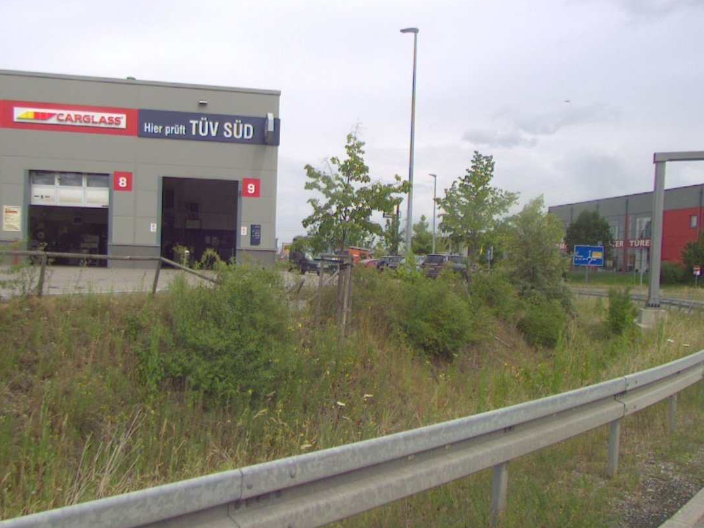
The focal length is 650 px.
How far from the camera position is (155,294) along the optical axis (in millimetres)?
11866

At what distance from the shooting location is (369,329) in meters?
15.1

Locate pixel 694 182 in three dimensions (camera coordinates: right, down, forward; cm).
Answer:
(4149, -944, 8591)

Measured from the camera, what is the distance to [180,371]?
33.0 ft

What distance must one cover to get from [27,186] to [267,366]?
16.8 m

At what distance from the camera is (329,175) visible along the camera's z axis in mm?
14920

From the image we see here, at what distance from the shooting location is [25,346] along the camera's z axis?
9.09 metres

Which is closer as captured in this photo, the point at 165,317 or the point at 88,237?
the point at 165,317

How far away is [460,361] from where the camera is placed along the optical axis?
17.8m

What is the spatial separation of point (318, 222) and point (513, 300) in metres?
11.3

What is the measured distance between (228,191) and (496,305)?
58.4 ft

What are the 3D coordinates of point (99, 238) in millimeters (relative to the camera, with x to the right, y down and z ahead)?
(-13174, -1294, 32574)

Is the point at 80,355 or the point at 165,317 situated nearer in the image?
the point at 80,355

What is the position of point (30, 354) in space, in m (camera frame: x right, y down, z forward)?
(-4.70, 1.27, 8.97)

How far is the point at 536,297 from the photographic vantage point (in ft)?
76.5

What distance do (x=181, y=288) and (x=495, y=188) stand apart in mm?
12145

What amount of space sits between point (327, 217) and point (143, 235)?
11533 mm

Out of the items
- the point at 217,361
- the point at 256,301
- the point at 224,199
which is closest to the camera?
the point at 217,361

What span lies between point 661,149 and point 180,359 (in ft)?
89.4

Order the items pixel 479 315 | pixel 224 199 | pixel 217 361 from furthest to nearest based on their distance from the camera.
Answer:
pixel 224 199, pixel 479 315, pixel 217 361

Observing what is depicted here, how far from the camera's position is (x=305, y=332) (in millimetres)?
13343

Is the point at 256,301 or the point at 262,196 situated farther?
the point at 262,196

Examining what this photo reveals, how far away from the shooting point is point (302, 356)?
1194 cm
